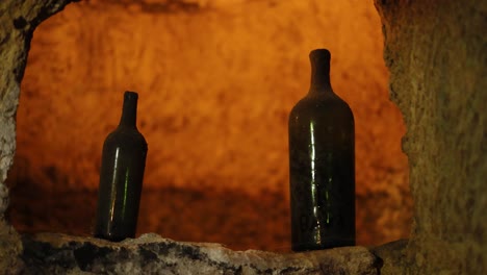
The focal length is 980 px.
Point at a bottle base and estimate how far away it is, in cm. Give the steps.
Pixel: (322, 245)
Edge pixels: (291, 248), (354, 242)
Size in pixels = sqrt((354 - 291)^2 + (248 - 242)^2) = 63 px
Actual size: about 11.3 cm
Depth = focal length * actual size / size in pixels = 980 * 11.3 / 63 = 175.8 cm
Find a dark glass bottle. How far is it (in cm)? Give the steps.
Pixel: (323, 164)
Edge pixels: (321, 49), (323, 247)
Size in pixels = sqrt((323 - 321)^2 + (247 - 49)^2) = 198 px
Actual size: about 36.2 cm
Depth = focal length * actual size / size in pixels = 980 * 36.2 / 198 = 179.2 cm
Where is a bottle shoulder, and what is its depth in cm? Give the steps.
Pixel: (322, 106)
Edge pixels: (295, 105), (350, 107)
Size in pixels = sqrt((350 - 295)^2 + (107 - 105)^2) = 55 px
Actual size: about 10.3 cm
Depth = focal length * actual size / size in pixels = 980 * 10.3 / 55 = 183.5 cm
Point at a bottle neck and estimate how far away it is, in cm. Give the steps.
Pixel: (319, 70)
Edge pixels: (319, 49), (321, 91)
Size in pixels = sqrt((321 - 319)^2 + (91 - 49)^2) = 42 px
Actual size: about 7.9 cm
Depth = focal length * actual size / size in pixels = 980 * 7.9 / 42 = 184.3 cm
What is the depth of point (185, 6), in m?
2.22
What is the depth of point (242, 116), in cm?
222.4
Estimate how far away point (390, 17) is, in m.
1.72
